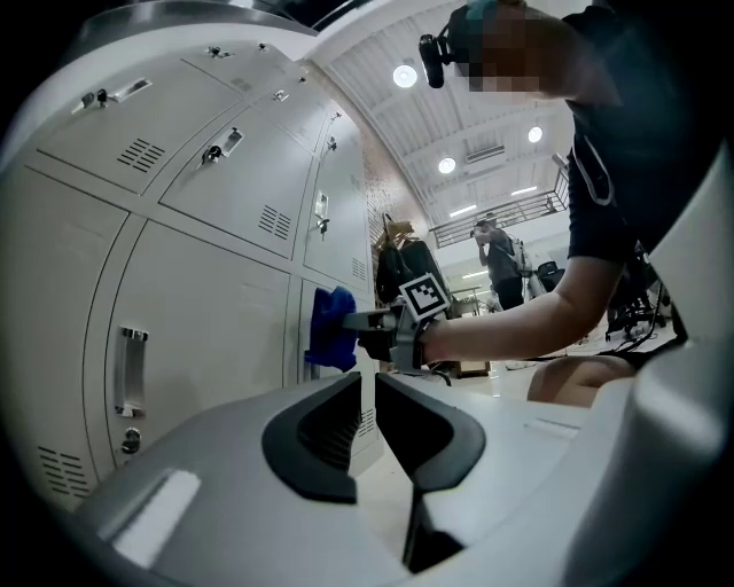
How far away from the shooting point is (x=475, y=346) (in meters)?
0.194

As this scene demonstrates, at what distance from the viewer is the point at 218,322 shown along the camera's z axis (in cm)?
20.2

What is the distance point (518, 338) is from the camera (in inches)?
6.31

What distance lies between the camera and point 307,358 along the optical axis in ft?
0.924
